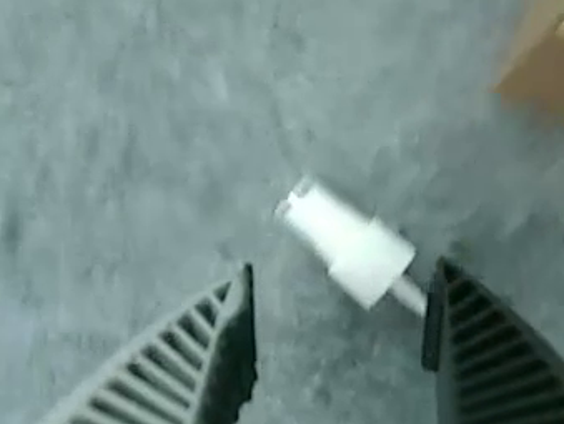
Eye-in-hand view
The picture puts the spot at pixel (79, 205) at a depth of 23.5 centimetres.
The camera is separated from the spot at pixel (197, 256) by 23.3 centimetres.
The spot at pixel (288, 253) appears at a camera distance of 23.4 centimetres.
